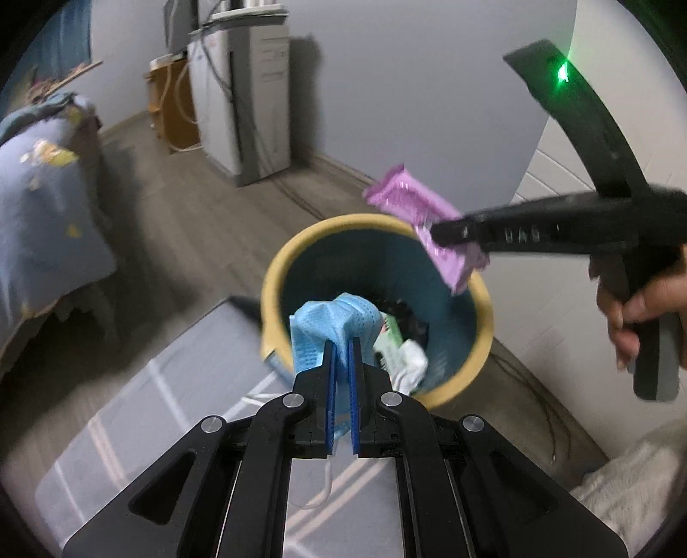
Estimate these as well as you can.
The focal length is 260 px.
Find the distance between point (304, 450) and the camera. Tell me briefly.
Looks like 6.4 centimetres.

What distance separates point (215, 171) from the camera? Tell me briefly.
Close to 91.8 centimetres.

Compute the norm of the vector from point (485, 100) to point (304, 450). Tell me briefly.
Roughly 61.8 centimetres in a straight line.

